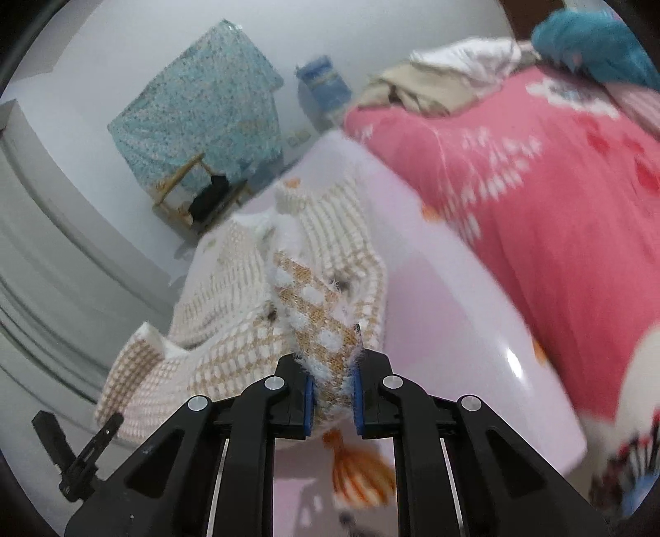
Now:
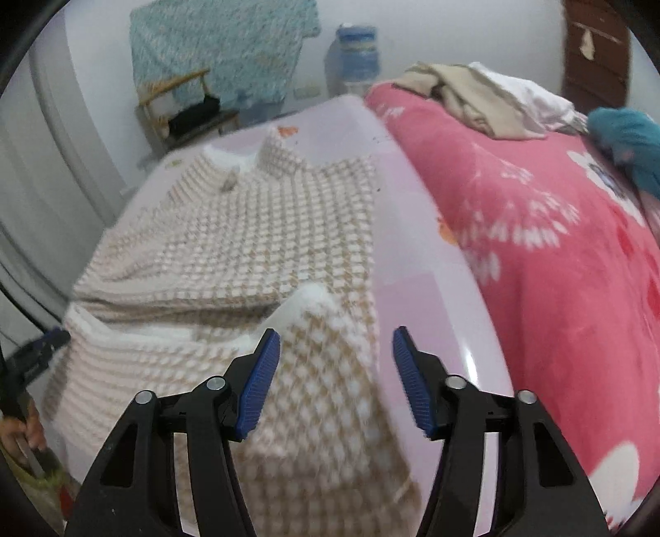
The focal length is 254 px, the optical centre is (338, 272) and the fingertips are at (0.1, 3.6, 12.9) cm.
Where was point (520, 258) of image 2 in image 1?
[491, 210]
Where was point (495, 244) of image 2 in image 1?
[469, 207]
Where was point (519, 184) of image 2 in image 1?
[478, 146]
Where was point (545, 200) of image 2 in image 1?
[505, 147]
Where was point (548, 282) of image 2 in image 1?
[520, 218]
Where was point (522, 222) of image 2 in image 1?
[485, 178]
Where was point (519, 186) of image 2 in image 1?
[478, 148]
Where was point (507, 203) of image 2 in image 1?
[470, 168]
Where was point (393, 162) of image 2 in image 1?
[376, 177]
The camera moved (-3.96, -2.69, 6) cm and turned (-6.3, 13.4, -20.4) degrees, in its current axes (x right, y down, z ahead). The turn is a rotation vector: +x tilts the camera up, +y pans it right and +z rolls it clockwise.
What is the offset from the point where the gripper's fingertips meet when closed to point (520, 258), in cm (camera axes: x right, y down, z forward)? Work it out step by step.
In image 1: (491, 210)
Lens distortion: too large to triangulate
Depth by eye ~ 17.5 cm
Right of the camera ~ 15.4 cm
Down from the camera ~ -1.2 cm
From the fingertips = (right, down, depth) - fingertips = (15.4, -1.2, 17.5) - (0.1, 3.6, 12.9) = (15.3, -4.8, 4.6) cm
Would the fingertips close on that exact spot? no
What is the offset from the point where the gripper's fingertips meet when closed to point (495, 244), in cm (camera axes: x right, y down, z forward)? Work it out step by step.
In image 1: (469, 207)
Lens distortion: significant, but it mostly cancels in the depth
Without the rotation = (469, 207) rotated by (6.3, -13.4, 20.4) degrees = (421, 221)
Parallax in x = 421 - 495 = -74 px
Pixels from centre = 421 - 338 = 83 px
Depth = (focal length * move right - pixels from centre * move ahead) / parallax = (254 * (-3.96) - 83 * 6) / (-74) = (-1005.84 - 498) / (-74) = -1503.84 / (-74) = 20.3 cm
Right of the camera ~ 14.5 cm
Down from the camera ~ -2.6 cm
From the fingertips = (right, down, depth) - fingertips = (14.5, -2.6, 20.3) - (0.1, 3.6, 12.9) = (14.4, -6.2, 7.4) cm
Would the fingertips close on that exact spot? no
